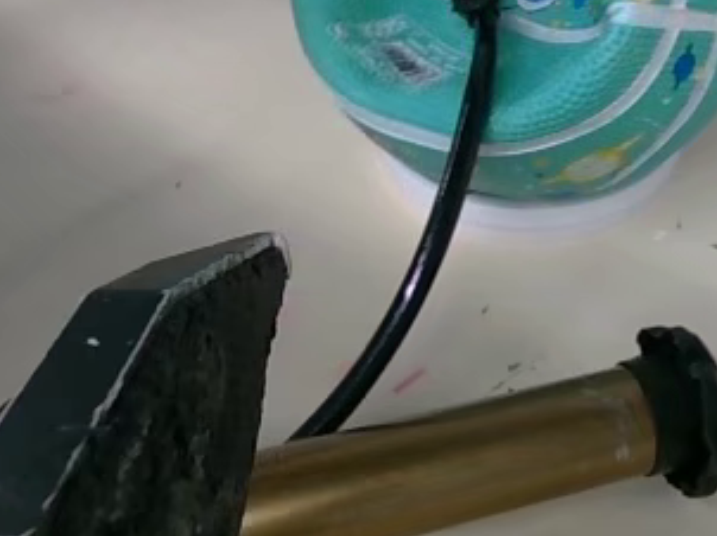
Report the depth value at pixel column 642, row 454. (in inches) Number only.
Answer: 9.1
Where along the depth axis is pixel column 77, row 378, counting from the camera, in inches? Number only.
Answer: 2.8
Estimate the distance between the camera and pixel column 165, row 328. (in inches) Number only.
Answer: 3.0
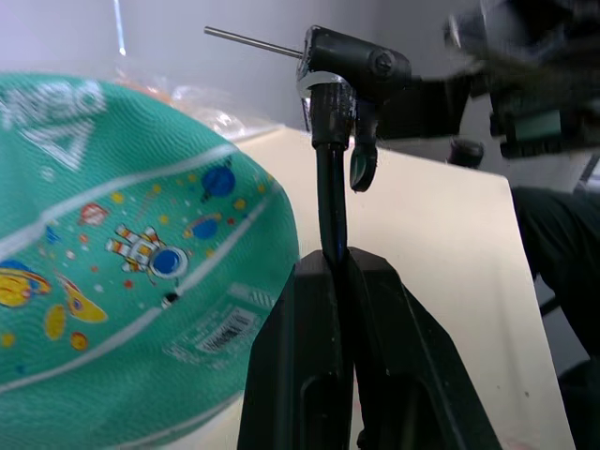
Report the depth value at pixel column 307, row 299. (in inches) Number only.
Answer: 2.7
Where along the depth axis is pixel column 136, row 432, counting from the camera, in inches? Number only.
Answer: 4.7
Estimate the distance between the camera and pixel column 201, row 217. (in inches) Number only.
Answer: 6.4
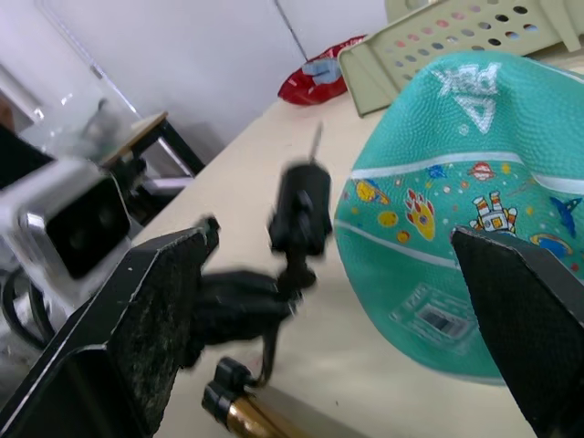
Report the depth value at pixel column 487, row 99. (in inches) Number only.
Answer: 6.4
Where along the depth axis is pixel column 332, row 405, counting from the camera, in inches? Number only.
Answer: 10.0
Estimate the distance between the camera and pixel column 25, row 265. (in inches) Number only.
Answer: 6.4
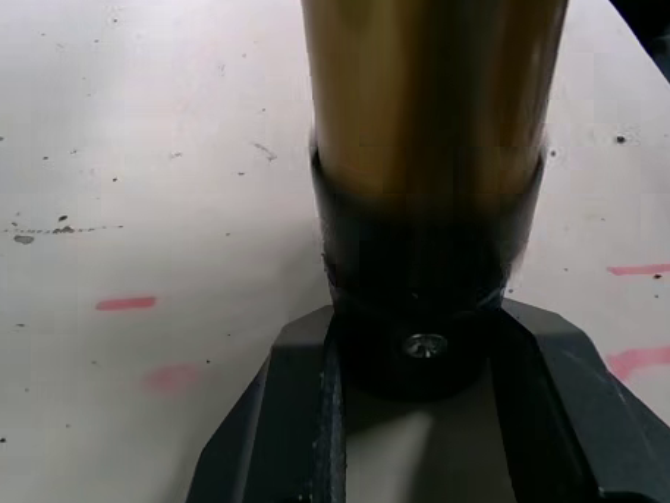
Report the depth value at pixel column 37, row 437. (in inches) Number only.
Answer: 3.8
Where along the depth axis is pixel column 579, row 178, counting from the camera, in inches? Number only.
Answer: 5.3
Estimate the distance between the camera and pixel column 320, row 91. (in inches) Number only.
Answer: 2.5
